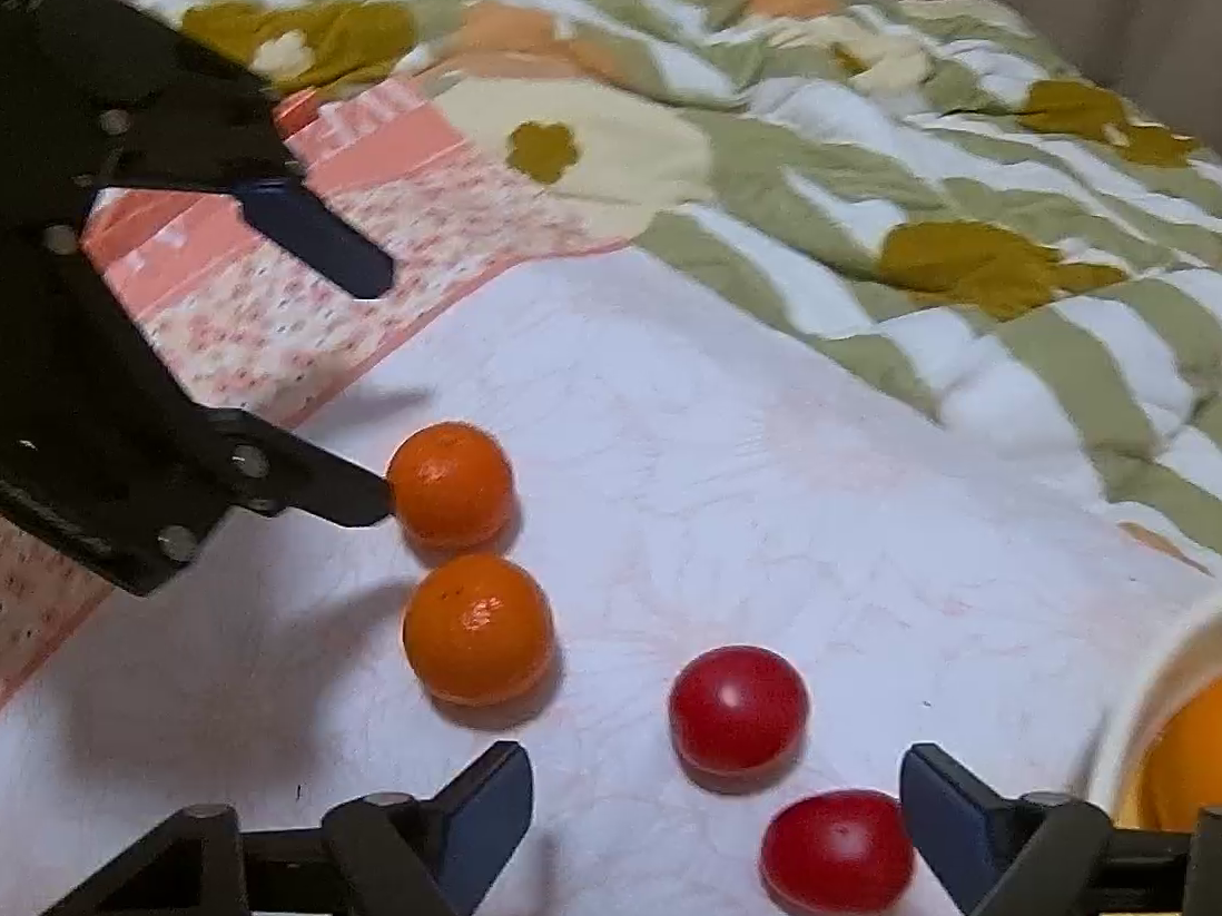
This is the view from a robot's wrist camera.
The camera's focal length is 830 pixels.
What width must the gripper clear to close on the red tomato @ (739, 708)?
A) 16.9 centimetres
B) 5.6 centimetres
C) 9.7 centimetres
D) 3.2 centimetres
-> D
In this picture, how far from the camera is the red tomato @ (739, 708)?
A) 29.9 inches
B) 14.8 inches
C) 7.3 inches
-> C
